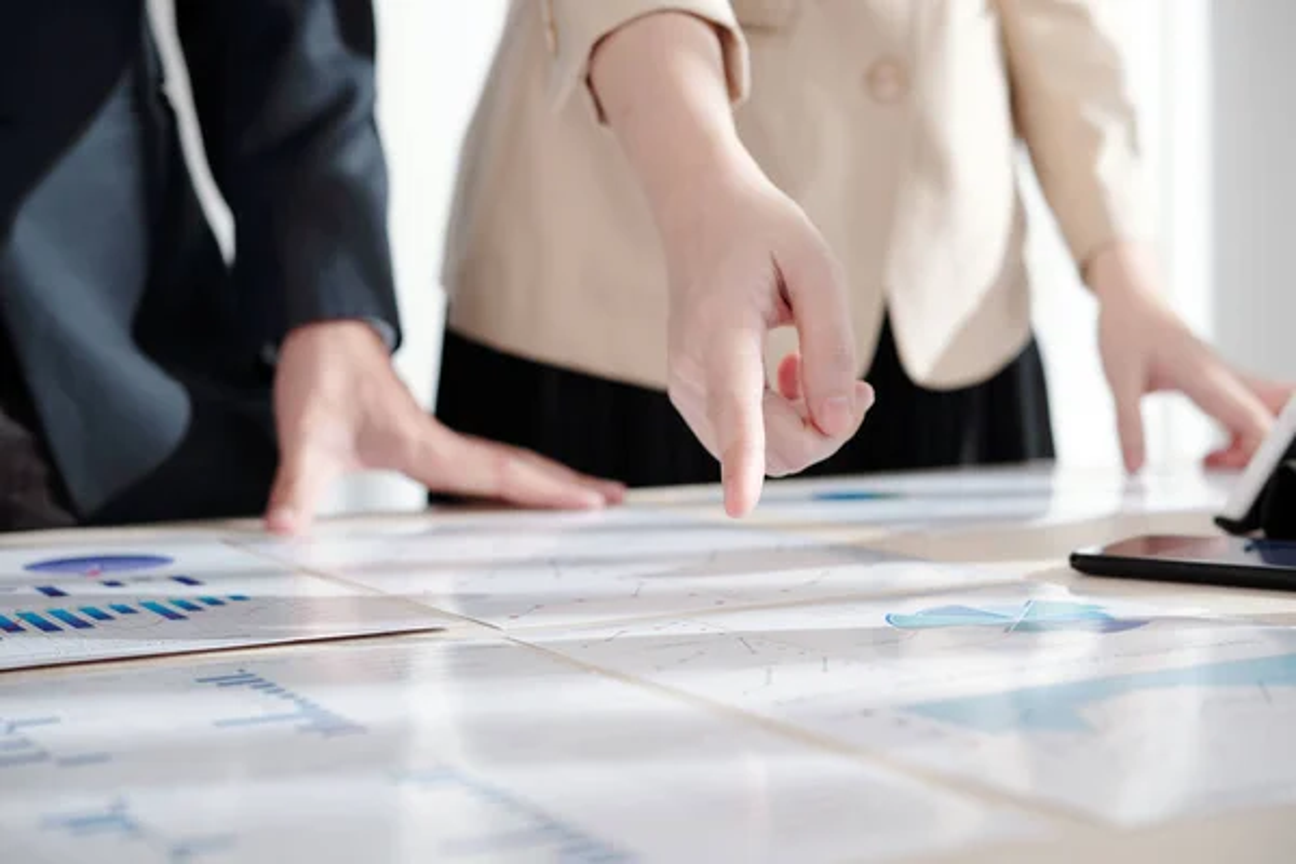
Estimate how far from the lens the black skirt is. [feet]
4.9
